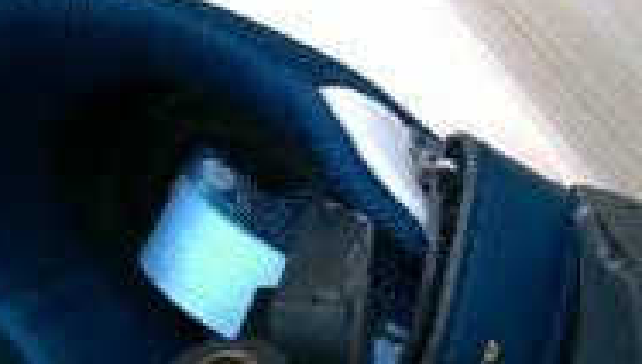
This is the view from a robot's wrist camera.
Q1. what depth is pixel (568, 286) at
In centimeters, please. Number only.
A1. 10.6

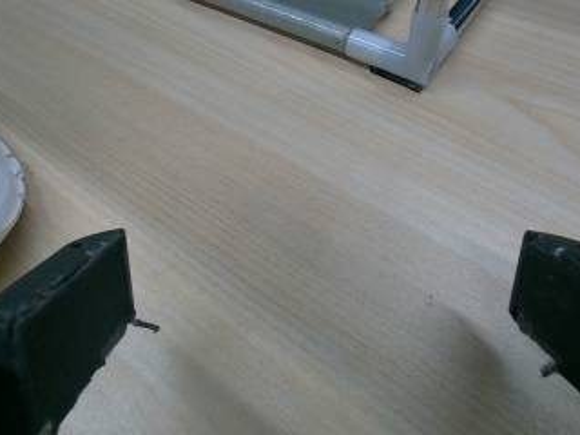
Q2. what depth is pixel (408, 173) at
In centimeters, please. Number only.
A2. 13.4

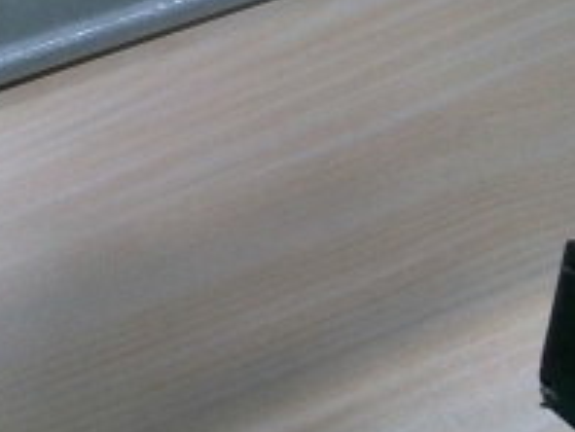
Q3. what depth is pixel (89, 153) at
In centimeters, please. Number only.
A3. 16.0

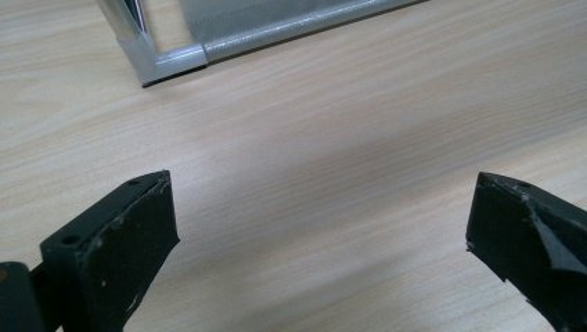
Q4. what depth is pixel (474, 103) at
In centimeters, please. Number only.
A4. 15.3

